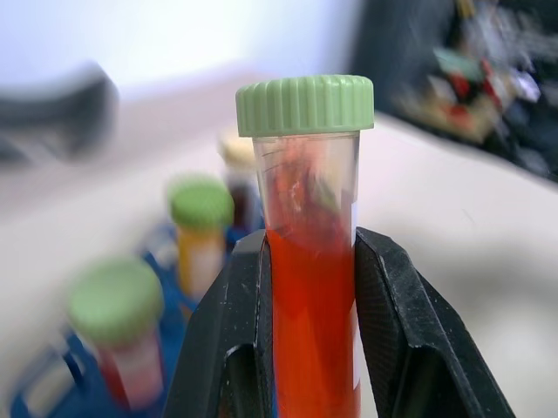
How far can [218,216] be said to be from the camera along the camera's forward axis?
0.197m

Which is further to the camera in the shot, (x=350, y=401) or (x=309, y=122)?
(x=350, y=401)

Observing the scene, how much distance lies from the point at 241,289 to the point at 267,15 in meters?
0.846

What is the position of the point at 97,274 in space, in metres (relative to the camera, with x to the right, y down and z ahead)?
(-0.076, 0.027, 0.143)

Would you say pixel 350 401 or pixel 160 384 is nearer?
pixel 350 401

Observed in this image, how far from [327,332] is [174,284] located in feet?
0.572

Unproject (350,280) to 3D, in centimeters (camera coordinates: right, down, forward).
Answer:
(1.9, 1.9, 8.9)

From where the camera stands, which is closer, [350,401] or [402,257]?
[402,257]

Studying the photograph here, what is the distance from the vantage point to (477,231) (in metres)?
0.391

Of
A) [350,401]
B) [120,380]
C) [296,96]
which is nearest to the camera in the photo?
[296,96]

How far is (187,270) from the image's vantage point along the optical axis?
0.739 feet

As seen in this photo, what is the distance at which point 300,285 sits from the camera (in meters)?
0.086

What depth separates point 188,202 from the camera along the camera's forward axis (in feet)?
0.618

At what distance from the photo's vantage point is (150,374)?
17.3cm

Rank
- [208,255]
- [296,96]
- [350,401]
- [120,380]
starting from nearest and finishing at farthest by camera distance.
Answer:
[296,96] < [350,401] < [120,380] < [208,255]

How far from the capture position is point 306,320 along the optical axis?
88 mm

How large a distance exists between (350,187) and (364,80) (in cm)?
2.5

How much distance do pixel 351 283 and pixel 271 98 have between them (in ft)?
0.166

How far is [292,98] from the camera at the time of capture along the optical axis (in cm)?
7.4

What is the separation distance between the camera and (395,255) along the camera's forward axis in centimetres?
7.7

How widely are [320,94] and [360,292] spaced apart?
0.049m

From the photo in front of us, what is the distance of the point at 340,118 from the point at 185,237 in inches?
5.93

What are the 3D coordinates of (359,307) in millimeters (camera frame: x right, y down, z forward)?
(21, 26, 88)
